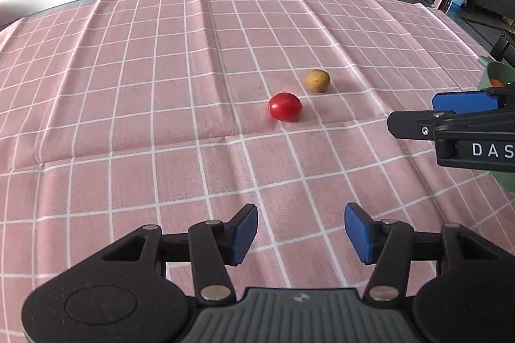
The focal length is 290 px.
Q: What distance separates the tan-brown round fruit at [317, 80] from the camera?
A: Somewhere near 0.294 metres.
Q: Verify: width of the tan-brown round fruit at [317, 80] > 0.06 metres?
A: No
